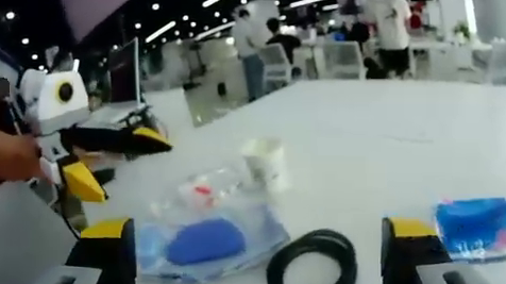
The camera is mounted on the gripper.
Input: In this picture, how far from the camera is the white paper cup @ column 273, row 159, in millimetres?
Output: about 350 millimetres
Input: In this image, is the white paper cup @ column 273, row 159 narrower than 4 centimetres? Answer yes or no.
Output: no
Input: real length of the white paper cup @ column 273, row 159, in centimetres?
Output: about 9.3 centimetres
